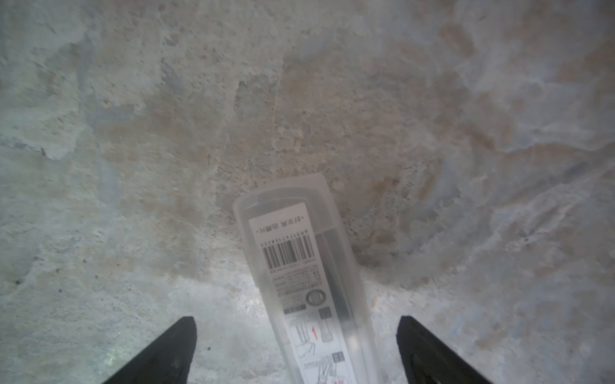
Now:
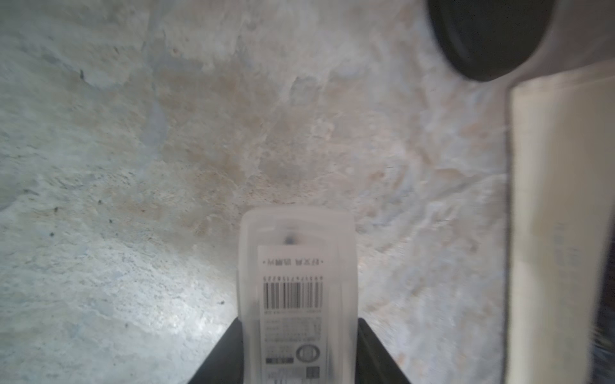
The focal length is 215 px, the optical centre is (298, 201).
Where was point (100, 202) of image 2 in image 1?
[84, 260]
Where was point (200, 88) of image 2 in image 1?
[137, 133]
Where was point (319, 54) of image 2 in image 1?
[263, 39]
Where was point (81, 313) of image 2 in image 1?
[96, 354]
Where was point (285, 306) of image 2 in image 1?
moved
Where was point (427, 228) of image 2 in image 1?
[496, 250]
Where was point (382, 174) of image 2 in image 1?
[396, 180]
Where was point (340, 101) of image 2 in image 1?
[307, 93]
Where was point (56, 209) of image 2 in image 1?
[57, 270]
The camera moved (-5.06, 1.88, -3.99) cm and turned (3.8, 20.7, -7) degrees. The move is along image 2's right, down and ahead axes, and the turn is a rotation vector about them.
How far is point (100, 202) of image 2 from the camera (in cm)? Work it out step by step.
Match in image 1: (84, 260)
Lens distortion: small
Without the rotation = (84, 260) rotated by (-3.8, -20.7, 7) degrees = (-202, 271)
Parallax in x = -202 − 100 = -302 px
Pixels from centre = -202 − 298 = -500 px
Depth = (focal length × move right − pixels from centre × move ahead) / parallax = (215 × (-5.06) − (-500) × (-3.99)) / (-302) = (-1087.9 − 1995) / (-302) = -3082.9 / (-302) = 10.2 cm
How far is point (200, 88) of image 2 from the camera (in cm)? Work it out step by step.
Match in image 1: (137, 133)
Lens distortion: small, but non-square pixels can throw off triangulation
Depth ≈ 10.8 cm
